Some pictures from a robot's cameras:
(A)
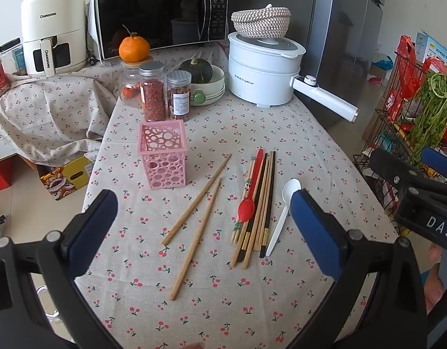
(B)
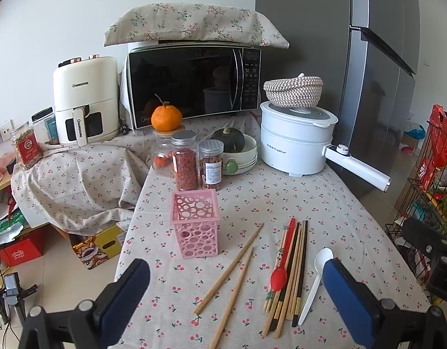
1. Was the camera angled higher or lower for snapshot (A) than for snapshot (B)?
lower
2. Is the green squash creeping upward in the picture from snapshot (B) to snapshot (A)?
yes
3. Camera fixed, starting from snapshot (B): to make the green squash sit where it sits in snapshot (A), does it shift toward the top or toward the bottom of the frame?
toward the top
